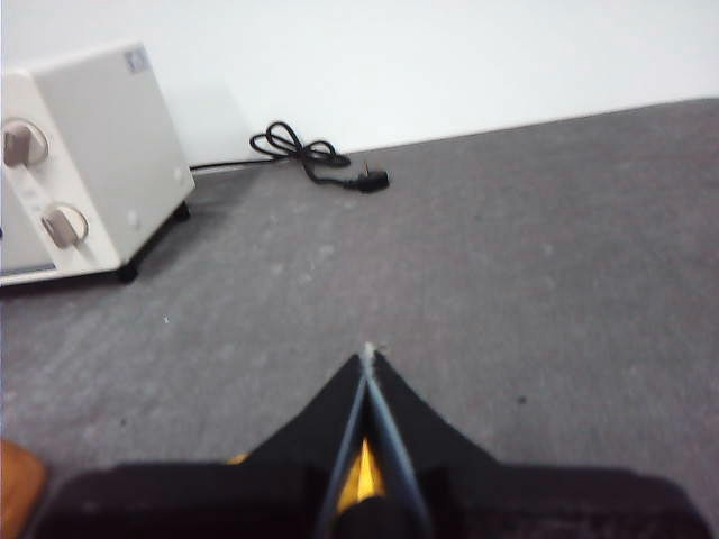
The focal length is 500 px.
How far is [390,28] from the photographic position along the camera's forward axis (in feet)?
2.21

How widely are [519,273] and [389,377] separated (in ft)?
1.01

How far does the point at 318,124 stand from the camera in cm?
74.0

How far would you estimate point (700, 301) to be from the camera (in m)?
0.34

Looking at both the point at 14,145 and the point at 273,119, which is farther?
the point at 273,119

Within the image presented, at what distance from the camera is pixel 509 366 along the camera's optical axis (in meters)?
0.31

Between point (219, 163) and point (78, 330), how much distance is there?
1.244 feet

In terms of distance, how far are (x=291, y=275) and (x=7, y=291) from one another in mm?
309

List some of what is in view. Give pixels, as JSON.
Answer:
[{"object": "corn", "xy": [362, 471]}]

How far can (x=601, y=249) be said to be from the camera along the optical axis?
40.9 cm

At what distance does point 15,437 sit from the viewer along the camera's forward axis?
0.33 m

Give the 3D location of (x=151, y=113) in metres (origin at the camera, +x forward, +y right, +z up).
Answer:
(0.547, -0.234, 0.165)

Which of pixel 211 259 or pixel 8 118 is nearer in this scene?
pixel 8 118

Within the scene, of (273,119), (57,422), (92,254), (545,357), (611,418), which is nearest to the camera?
(611,418)

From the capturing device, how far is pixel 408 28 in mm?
673

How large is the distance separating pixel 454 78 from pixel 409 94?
6.5cm

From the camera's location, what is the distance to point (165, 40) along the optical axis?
0.69 meters

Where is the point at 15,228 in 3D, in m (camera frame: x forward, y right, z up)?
(0.448, -0.311, 0.034)
